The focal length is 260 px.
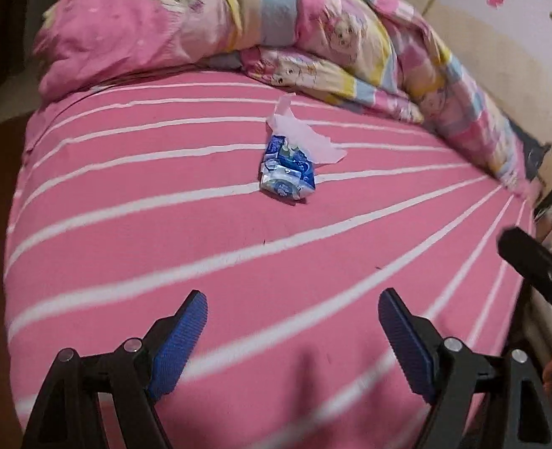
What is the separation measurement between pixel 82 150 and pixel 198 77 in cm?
27.8

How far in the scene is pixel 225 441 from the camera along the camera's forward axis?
109 millimetres

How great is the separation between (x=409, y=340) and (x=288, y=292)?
12.2 cm

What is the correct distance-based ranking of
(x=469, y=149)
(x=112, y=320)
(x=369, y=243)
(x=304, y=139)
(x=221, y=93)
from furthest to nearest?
(x=469, y=149) > (x=221, y=93) > (x=304, y=139) > (x=369, y=243) > (x=112, y=320)

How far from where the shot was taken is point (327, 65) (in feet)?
1.499

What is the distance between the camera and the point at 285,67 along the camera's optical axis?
0.434 m

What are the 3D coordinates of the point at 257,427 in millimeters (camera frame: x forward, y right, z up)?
(120, -13, -122)

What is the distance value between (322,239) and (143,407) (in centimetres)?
21.3

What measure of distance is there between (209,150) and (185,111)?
3.84 inches

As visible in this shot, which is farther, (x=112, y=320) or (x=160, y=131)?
(x=160, y=131)

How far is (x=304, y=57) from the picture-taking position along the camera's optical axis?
0.438m

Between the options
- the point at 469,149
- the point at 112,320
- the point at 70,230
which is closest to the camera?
the point at 112,320

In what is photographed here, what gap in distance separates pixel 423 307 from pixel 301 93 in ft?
1.477

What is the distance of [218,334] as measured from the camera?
0.155 m

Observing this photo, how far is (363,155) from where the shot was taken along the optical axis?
0.390m

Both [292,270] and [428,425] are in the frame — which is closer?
[428,425]

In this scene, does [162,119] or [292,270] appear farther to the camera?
[162,119]

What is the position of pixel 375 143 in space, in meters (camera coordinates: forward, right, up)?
(0.445, 0.185, 0.152)

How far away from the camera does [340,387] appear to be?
0.152 m

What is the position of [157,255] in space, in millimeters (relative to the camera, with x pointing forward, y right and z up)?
(175, -87, -23)

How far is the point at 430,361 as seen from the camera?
0.207 feet

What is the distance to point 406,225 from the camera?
309mm

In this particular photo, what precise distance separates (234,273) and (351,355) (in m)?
0.109
